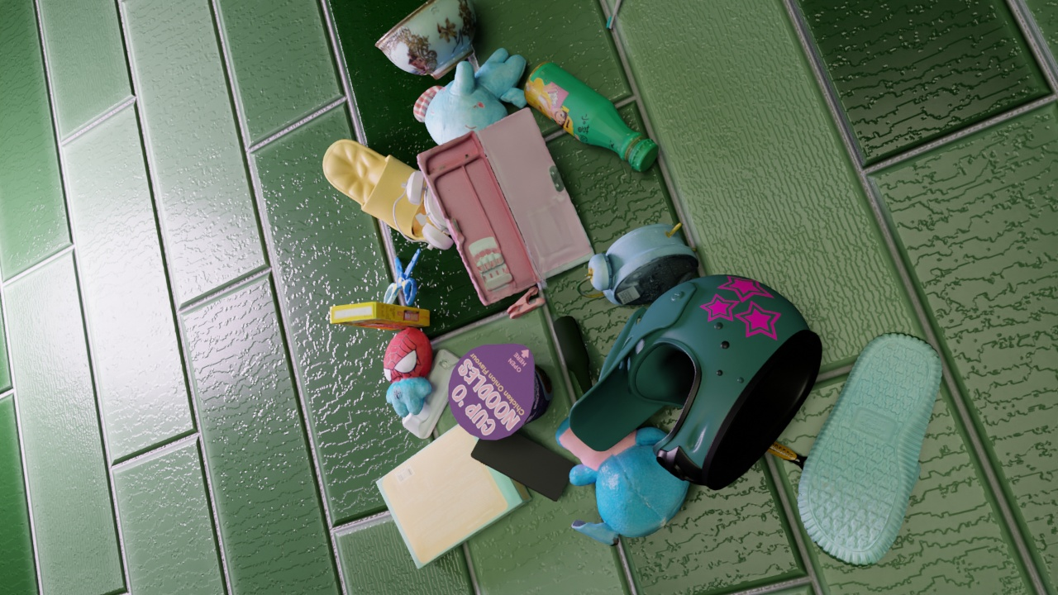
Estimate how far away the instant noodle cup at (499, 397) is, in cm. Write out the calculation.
Edge pixels: (448, 391), (551, 391)
Physical size ≈ 13.9 cm
Size in pixels = 551 - 448 = 103 px
Focal length ≈ 760 px
Distance from the camera = focal length × physical size / size in pixels = 760 × 13.9 / 103 = 102.6 cm
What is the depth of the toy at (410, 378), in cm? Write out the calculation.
Edge pixels: (406, 327), (406, 416)
Physical size ≈ 13.0 cm
Size in pixels = 416 - 327 = 89 px
Distance from the camera = focal length × physical size / size in pixels = 760 × 13.0 / 89 = 111.0 cm
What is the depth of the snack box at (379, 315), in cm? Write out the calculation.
Edge pixels: (329, 310), (430, 320)
Physical size ≈ 14.6 cm
Size in pixels = √((430 - 329)² + (320 - 310)²) = 101 px
Distance from the camera = focal length × physical size / size in pixels = 760 × 14.6 / 101 = 109.9 cm
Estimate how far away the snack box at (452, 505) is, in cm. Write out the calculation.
Edge pixels: (412, 559), (523, 486)
Physical size ≈ 19.0 cm
Size in pixels = √((523 - 412)² + (559 - 486)²) = 133 px
Distance from the camera = focal length × physical size / size in pixels = 760 × 19.0 / 133 = 108.6 cm
